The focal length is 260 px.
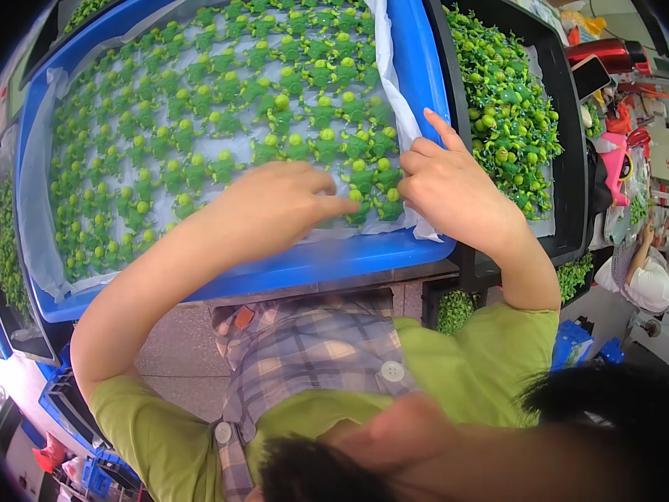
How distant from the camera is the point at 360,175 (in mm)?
286

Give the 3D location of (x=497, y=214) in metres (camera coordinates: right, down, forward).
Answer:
(0.129, -0.031, 0.175)

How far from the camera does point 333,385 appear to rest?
0.197 m

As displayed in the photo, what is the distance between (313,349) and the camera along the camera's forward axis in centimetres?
25.8

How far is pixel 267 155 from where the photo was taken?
26.3 cm

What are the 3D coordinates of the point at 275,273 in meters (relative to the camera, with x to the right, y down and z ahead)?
(-0.054, 0.021, 0.231)

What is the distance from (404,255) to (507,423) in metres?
0.194

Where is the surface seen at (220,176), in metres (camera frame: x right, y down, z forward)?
(-0.126, -0.083, 0.257)

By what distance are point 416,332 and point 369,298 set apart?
14.5cm

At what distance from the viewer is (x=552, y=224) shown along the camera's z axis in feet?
1.182

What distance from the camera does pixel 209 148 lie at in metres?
0.264

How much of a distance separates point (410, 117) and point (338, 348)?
0.250 meters

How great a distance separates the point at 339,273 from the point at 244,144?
0.612 ft

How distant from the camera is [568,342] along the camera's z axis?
4.126ft

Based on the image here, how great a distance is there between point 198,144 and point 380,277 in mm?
295

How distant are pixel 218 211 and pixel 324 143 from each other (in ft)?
0.505

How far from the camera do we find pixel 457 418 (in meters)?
0.178

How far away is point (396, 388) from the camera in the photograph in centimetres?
21.2
